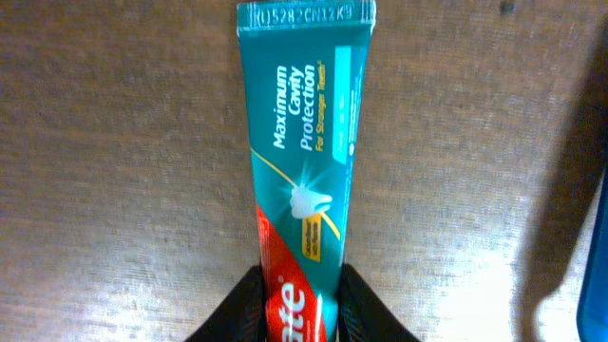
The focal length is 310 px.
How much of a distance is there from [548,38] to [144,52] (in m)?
0.113

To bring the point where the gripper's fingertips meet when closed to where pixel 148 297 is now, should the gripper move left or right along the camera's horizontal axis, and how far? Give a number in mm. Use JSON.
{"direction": "left", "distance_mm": 51}

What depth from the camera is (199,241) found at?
0.098m

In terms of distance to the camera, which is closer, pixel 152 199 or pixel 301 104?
pixel 301 104

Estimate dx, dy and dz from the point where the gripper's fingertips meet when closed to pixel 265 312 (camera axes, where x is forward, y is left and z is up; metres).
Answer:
(-0.013, 0.009, -0.004)

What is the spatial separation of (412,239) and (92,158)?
102 millimetres

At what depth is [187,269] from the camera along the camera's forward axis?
10.0cm

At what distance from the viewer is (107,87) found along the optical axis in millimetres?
88

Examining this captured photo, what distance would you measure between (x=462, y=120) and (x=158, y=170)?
9.1cm

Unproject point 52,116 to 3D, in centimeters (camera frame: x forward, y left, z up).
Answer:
(9.0, 7.4, 1.6)

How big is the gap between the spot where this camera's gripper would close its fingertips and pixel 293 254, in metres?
0.025

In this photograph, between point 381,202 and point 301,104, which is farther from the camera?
point 381,202

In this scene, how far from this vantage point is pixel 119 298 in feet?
0.334

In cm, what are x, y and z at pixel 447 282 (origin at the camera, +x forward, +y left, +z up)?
(10.0, -4.7, -3.6)

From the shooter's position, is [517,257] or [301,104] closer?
[301,104]

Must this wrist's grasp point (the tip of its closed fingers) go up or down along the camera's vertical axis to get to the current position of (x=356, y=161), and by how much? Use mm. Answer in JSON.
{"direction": "up", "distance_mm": 37}

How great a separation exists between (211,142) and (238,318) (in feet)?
0.164

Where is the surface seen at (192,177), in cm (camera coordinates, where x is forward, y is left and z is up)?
(9.3, 3.4, -0.2)

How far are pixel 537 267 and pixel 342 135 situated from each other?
0.272 ft

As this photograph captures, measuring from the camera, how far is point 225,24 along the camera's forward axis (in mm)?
84

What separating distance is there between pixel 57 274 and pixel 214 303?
5.2cm

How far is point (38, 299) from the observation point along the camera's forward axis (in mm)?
102

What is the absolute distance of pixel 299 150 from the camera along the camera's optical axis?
7.1 cm

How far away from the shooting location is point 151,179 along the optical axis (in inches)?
3.68

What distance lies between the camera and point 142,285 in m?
0.101
